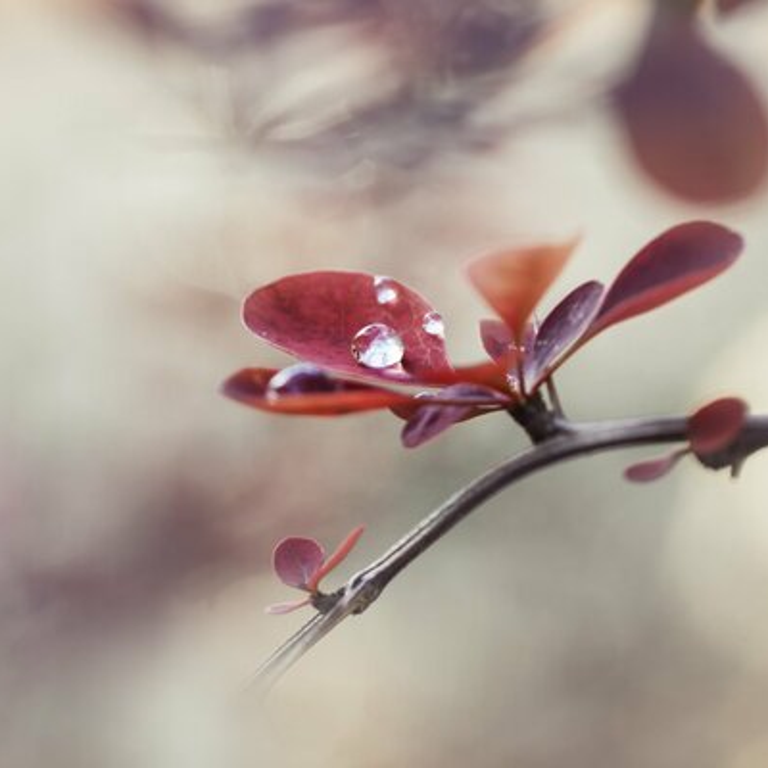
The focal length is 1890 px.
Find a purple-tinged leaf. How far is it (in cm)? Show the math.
Location: (348, 325)
Endpoints: (244, 302), (442, 346)
Apparent size = √((442 − 244)² + (346 − 302)²) = 203 px
Actual size ≈ 1.6 cm
Distance = focal length × actual size ÷ apparent size = 1890 × 1.6 ÷ 203 = 14.9 cm
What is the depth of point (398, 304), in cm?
15.1
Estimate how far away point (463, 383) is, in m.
0.147
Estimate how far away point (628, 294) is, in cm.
14.6
